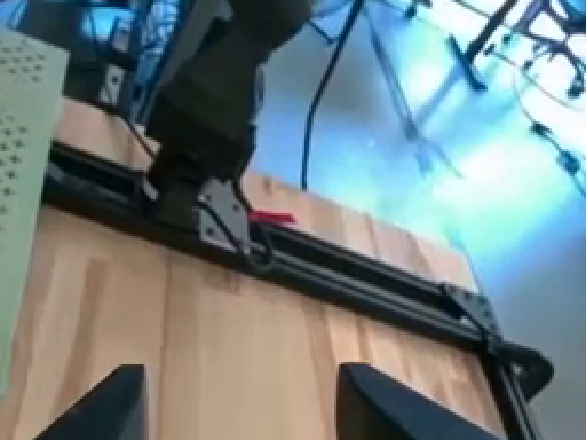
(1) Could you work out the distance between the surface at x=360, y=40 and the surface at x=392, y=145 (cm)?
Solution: 114.2 cm
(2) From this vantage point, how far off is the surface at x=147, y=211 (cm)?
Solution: 66.6 cm
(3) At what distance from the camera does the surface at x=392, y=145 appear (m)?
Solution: 3.460 m
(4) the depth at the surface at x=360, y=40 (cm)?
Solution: 437.6 cm
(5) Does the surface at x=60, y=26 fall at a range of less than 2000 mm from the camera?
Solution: no
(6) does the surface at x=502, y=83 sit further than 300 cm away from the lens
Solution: yes
